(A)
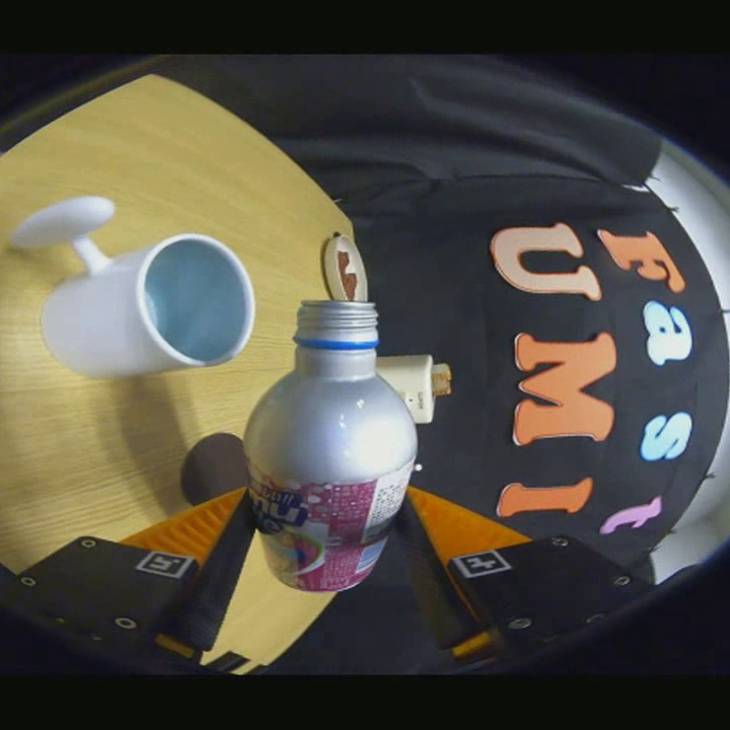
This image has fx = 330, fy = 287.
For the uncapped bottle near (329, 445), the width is 6 cm.
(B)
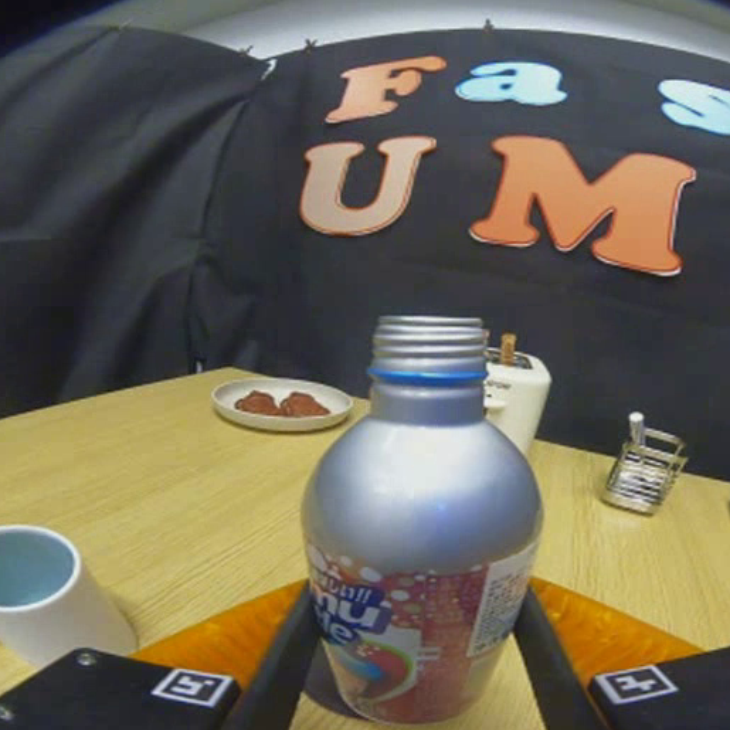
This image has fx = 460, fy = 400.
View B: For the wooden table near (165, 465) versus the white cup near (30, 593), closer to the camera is the white cup.
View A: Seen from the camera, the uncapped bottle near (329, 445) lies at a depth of 9 cm.
